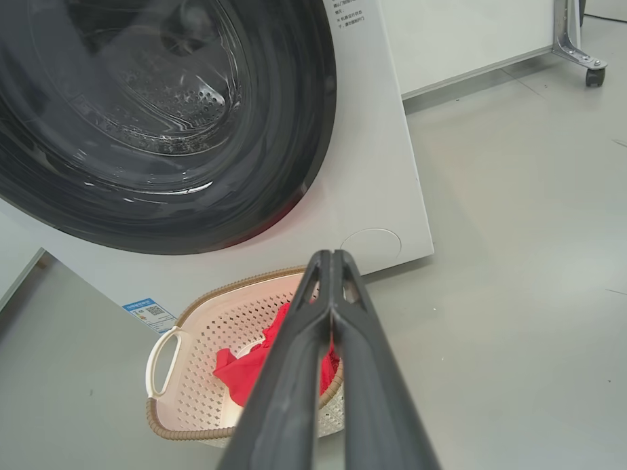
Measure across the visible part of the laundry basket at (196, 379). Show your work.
True size ≈ 23.8 cm
Edges: (171, 438), (241, 281)
Size in the image = sqrt((241 - 171)^2 + (438 - 281)^2) = 172 px
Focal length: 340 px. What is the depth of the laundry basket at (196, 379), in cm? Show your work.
Distance from the camera = focal length * true size / size in the image = 340 * 23.8 / 172 = 47.0 cm
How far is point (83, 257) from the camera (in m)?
0.550
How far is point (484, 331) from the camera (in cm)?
53.8
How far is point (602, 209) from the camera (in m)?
0.628
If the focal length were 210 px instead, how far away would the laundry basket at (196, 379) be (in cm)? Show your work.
Distance from the camera = focal length * true size / size in the image = 210 * 23.8 / 172 = 29.1 cm
